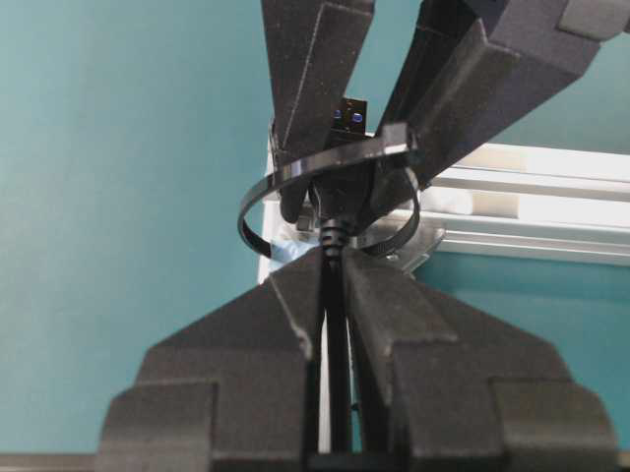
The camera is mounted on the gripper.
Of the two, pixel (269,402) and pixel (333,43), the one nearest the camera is pixel (269,402).
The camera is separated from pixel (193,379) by 7.3 centimetres.
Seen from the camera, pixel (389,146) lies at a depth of 14.1 centimetres.
